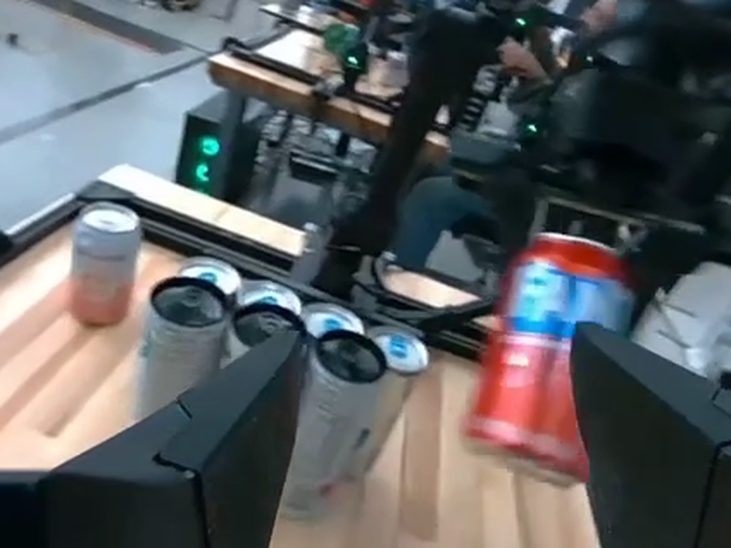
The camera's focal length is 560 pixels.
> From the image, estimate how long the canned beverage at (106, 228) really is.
0.134 m.
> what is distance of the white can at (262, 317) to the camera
0.396 m.
